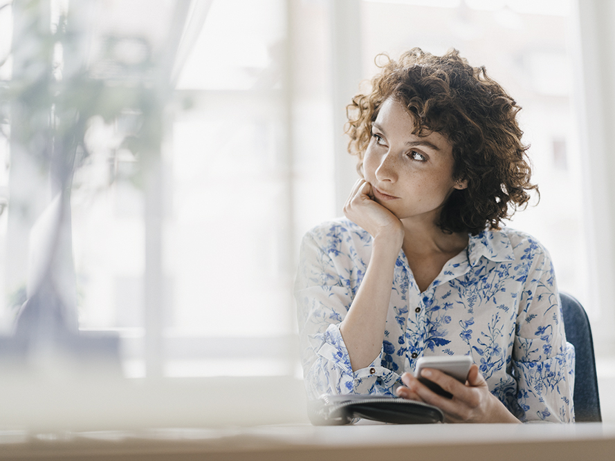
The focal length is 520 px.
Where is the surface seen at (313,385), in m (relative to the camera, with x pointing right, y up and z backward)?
(0.01, -0.28, -0.94)

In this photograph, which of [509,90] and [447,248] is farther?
[509,90]

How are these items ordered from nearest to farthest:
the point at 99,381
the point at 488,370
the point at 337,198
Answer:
1. the point at 99,381
2. the point at 488,370
3. the point at 337,198

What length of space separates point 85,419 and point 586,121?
1.92 metres

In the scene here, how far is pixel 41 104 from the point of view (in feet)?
1.09

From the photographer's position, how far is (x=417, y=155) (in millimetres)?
1082

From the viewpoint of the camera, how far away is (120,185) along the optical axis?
13.5 inches

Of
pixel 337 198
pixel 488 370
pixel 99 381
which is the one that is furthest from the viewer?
pixel 337 198

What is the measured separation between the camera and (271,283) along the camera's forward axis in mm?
340

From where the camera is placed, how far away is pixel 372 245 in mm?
1103

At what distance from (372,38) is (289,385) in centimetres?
156

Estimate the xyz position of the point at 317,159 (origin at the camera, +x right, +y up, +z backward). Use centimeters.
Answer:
(1, 5, -37)

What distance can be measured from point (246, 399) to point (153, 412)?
0.06 metres

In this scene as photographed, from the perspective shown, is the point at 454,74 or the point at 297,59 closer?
the point at 297,59

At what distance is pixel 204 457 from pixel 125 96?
0.23 metres

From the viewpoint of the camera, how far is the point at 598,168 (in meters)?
1.79

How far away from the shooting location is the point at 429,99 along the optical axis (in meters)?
1.06

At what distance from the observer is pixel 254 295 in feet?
1.12

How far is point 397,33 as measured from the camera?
1.71 metres

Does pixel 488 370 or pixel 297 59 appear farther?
pixel 488 370

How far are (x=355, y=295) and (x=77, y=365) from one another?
759mm

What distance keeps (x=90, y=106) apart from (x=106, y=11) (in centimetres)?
6

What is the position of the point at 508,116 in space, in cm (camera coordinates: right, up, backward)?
(46, 26, -117)
